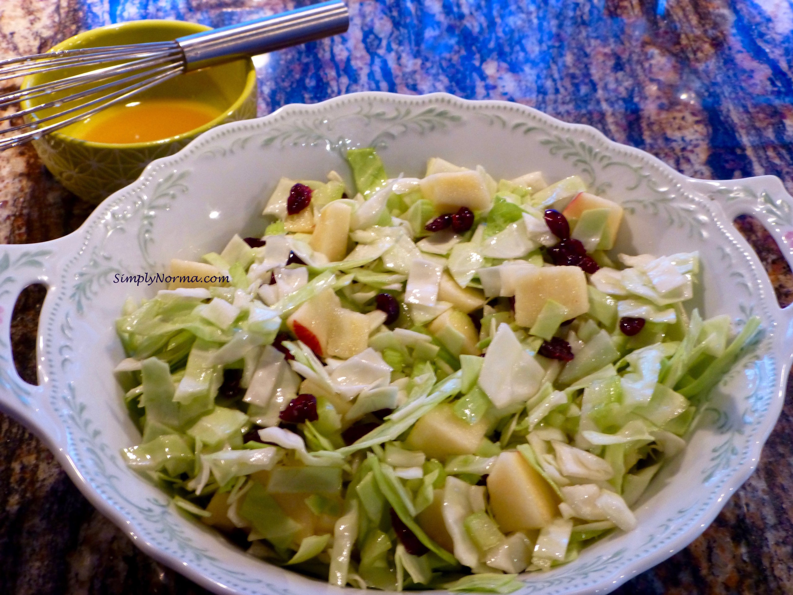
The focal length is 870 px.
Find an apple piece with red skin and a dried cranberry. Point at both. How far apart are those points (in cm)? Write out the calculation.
Apple piece with red skin: at (315, 320), depth ≈ 33.6 cm
Dried cranberry: at (407, 536), depth ≈ 30.1 cm
Gap across the image ≈ 8.1 cm
Depth gap = 33.6 − 30.1 = 3.5 cm
Total distance = √(gap across the image² + depth gap²) = √(8.1² + 3.5²) = 8.8 cm
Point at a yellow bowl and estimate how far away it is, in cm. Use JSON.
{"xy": [132, 158], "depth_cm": 38.6}
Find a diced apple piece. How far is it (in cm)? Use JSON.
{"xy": [519, 494], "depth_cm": 29.9}
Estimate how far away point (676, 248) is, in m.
0.368
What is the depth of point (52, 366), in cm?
30.4
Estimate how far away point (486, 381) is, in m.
0.317
